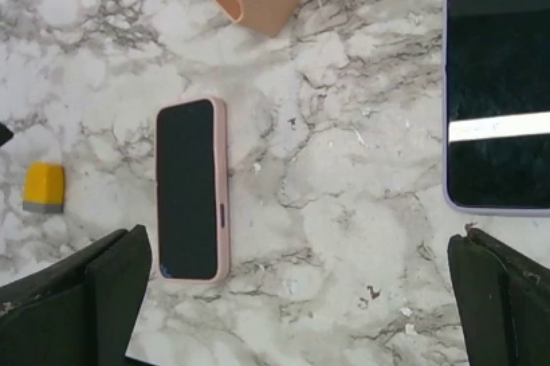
Question: Which vertical edge of the picture, left or right, is furthest from the small yellow block at [46, 185]? Format: JSON
Answer: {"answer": "right"}

Question: Before grasping, the arm should get the lavender case at [511, 78] into the image centre. Should the camera yaw left or right? Format: JSON
Answer: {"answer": "right"}

Question: Suppose the image is mirrored so that its left and right trade places. Is the pink phone case at [189, 188] then on the left or right side? Format: JSON
Answer: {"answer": "right"}

